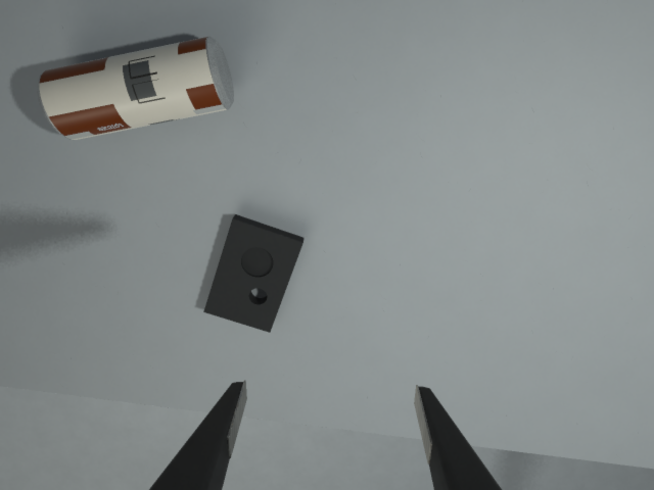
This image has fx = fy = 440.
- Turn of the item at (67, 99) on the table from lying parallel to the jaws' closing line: 12 degrees
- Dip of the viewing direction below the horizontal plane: 71 degrees
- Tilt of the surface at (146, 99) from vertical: 70 degrees
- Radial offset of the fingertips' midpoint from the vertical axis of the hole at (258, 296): 94 mm
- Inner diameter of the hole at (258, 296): 17 mm
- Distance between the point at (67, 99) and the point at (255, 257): 189 mm
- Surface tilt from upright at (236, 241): 90 degrees
